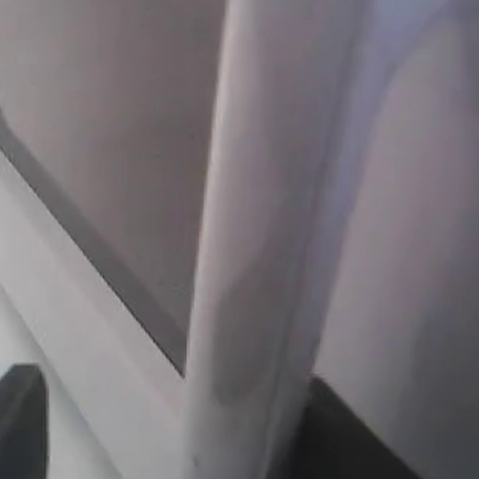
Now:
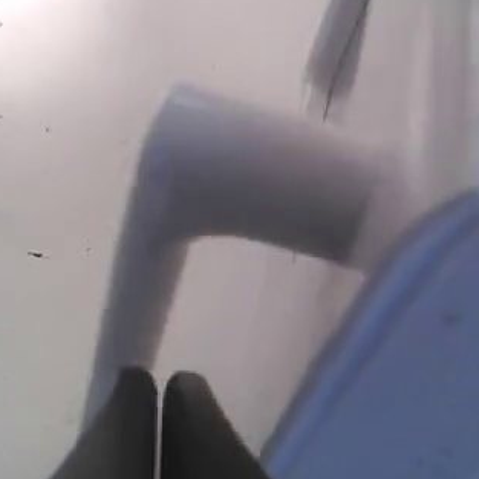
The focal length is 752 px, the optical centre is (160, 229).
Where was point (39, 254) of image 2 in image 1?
out of view
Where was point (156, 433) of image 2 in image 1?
on the gripper
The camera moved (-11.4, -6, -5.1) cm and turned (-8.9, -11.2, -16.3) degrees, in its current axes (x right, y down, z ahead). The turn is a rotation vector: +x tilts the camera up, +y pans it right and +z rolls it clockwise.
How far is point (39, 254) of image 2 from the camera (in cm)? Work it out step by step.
Match in image 1: out of view, so can't triangulate
Estimated depth: about 39.3 cm
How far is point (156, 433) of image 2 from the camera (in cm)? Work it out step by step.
Match in image 1: it moves with the camera, so can't triangulate
Estimated depth: about 10.0 cm
